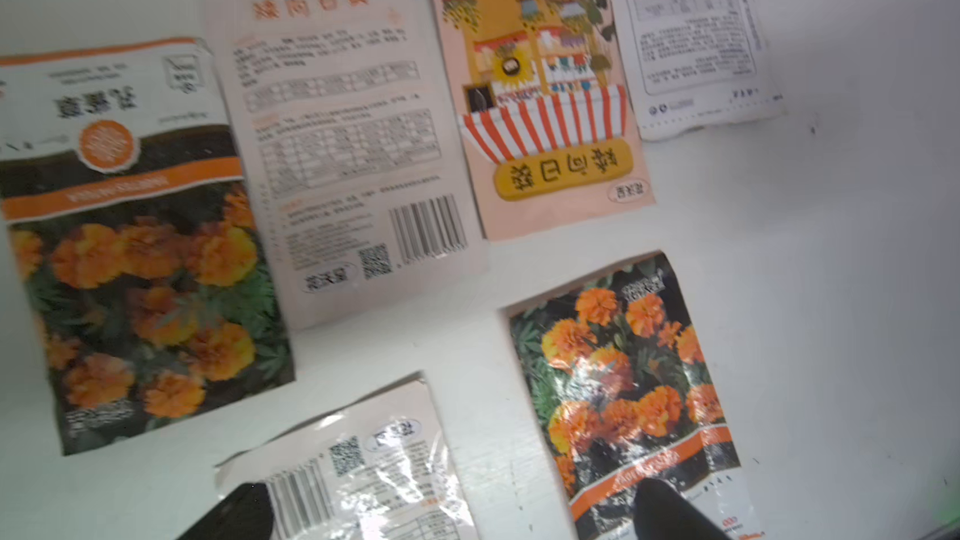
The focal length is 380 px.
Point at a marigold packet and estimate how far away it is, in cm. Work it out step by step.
Location: (99, 135)
Opposite edges: (67, 51), (188, 416)
Size in the image = sqrt((188 - 67)^2 + (416 - 51)^2) = 385 px
True size: about 17.8 cm
Distance from the camera = focal length * true size / size in the image = 380 * 17.8 / 385 = 17.6 cm
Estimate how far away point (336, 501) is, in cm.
20.0
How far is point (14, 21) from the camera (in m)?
0.184
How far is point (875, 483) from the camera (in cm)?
25.9
